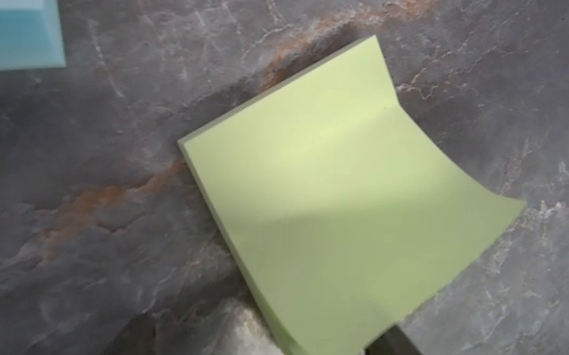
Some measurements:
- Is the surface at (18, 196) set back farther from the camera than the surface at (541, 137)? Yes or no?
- No.
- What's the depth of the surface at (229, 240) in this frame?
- About 113 mm.
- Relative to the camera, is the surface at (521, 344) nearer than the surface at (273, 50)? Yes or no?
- No.
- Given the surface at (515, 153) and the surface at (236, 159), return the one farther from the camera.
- The surface at (515, 153).
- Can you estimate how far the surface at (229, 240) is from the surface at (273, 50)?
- About 60 mm.
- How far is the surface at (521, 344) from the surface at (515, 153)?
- About 86 mm.
